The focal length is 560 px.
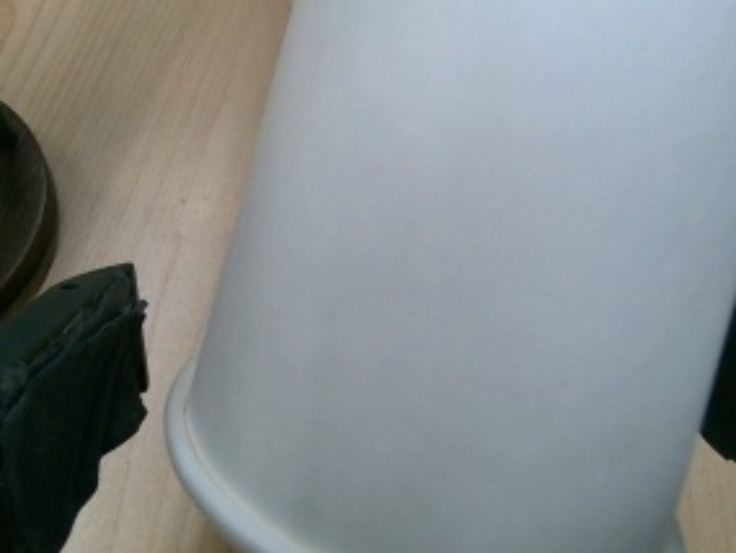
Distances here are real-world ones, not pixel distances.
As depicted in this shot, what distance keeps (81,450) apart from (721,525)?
0.633 feet

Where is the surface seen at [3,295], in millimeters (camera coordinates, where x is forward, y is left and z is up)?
(157, 106, -6)

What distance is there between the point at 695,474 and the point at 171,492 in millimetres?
165

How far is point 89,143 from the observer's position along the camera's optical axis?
0.645ft

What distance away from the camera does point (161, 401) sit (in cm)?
16.1

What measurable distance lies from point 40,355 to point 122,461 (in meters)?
0.103

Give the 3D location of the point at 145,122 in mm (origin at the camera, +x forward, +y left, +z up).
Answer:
(206, 83, 57)

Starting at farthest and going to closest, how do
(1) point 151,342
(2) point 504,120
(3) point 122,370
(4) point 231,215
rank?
(4) point 231,215
(1) point 151,342
(3) point 122,370
(2) point 504,120

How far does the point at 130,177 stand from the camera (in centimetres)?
19.4

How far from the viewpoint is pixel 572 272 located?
0.053 m

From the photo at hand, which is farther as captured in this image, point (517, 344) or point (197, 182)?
point (197, 182)

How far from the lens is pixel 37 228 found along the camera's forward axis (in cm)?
16.6

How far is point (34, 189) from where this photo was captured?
17.1cm

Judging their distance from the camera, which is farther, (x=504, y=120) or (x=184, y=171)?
(x=184, y=171)

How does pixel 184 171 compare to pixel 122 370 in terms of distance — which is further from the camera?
pixel 184 171

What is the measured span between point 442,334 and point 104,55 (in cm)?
21.9

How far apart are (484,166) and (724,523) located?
18.5cm

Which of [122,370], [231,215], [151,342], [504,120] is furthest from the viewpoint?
[231,215]

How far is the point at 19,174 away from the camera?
17.2cm

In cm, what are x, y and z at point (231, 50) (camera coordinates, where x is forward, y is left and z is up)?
(23.1, 5.7, 9.4)

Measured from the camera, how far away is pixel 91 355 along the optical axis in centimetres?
6.9

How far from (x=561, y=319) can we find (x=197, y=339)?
0.457ft

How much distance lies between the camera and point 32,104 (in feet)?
0.654
